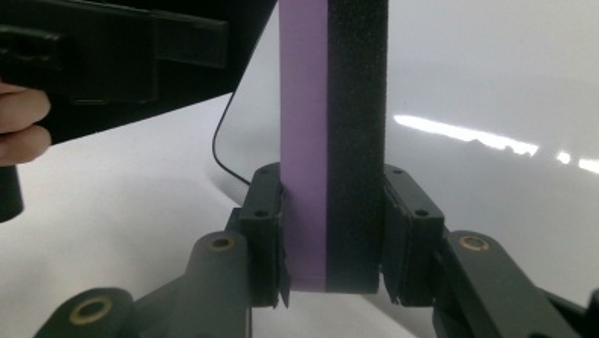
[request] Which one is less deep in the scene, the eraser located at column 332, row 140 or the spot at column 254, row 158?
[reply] the eraser located at column 332, row 140
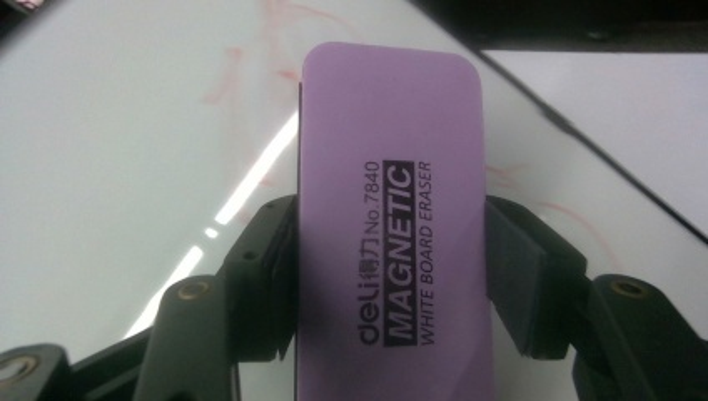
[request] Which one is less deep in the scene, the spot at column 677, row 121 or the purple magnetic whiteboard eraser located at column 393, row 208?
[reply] the purple magnetic whiteboard eraser located at column 393, row 208
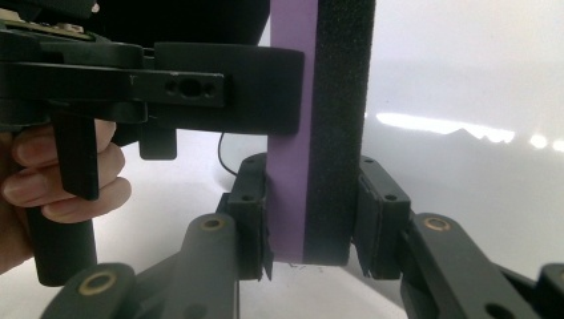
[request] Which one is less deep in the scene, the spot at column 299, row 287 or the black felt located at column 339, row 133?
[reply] the black felt located at column 339, row 133
